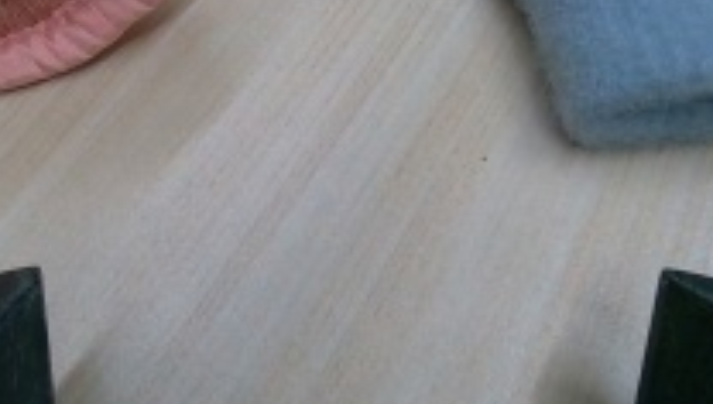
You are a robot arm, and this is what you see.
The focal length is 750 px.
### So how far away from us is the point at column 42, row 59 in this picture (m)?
It's 0.12m away.

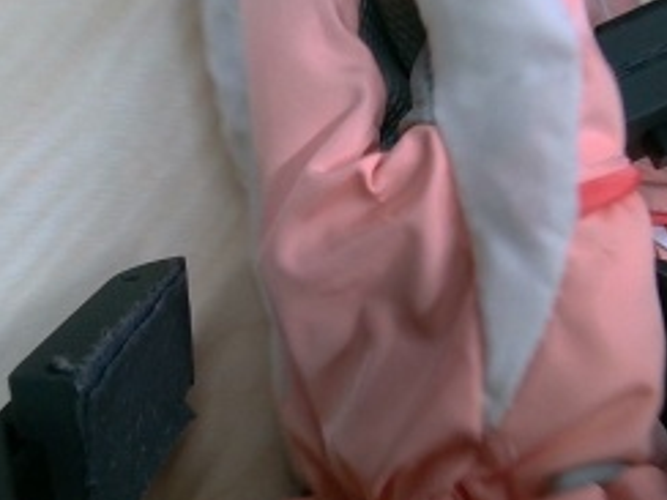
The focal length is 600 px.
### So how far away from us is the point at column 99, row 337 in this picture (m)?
It's 0.07m away.

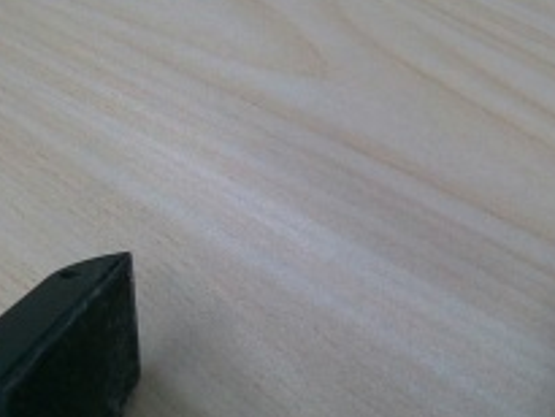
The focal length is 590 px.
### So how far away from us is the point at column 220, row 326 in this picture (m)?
It's 0.11m away.

